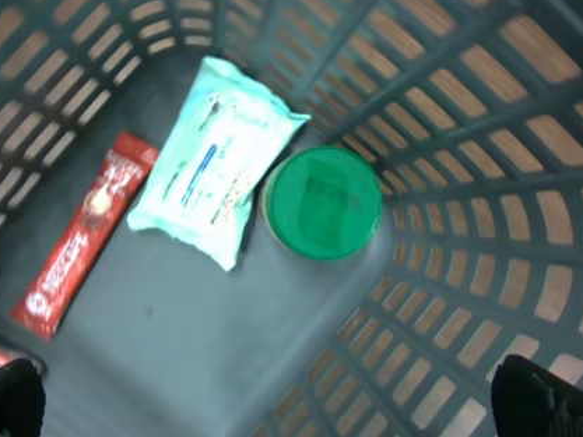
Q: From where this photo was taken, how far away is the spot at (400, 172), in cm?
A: 28.7 cm.
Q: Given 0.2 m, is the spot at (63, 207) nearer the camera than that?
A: No.
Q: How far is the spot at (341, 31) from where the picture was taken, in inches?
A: 8.3 in.
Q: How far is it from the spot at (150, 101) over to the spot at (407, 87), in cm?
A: 19.3 cm.
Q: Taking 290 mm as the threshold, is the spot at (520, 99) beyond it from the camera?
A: No.
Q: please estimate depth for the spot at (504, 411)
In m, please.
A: 0.088 m.
